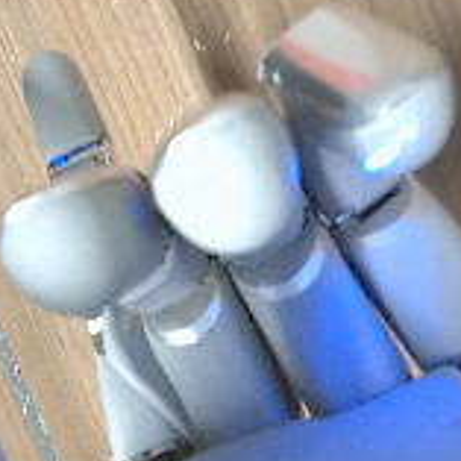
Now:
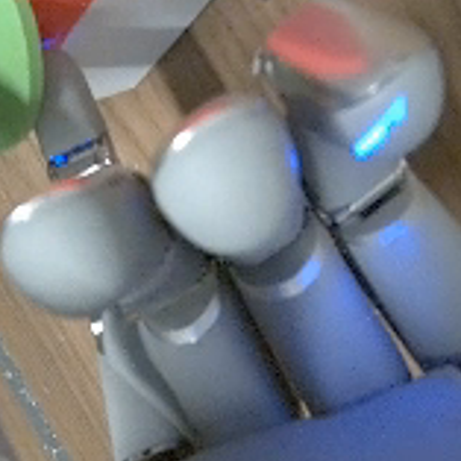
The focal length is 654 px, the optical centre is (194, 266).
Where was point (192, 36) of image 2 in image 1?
out of view
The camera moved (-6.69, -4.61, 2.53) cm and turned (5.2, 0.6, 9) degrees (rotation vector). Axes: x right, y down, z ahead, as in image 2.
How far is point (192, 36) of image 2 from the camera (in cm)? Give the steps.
Same point in image 1: out of view, so can't triangulate
Depth by eye: about 21.0 cm
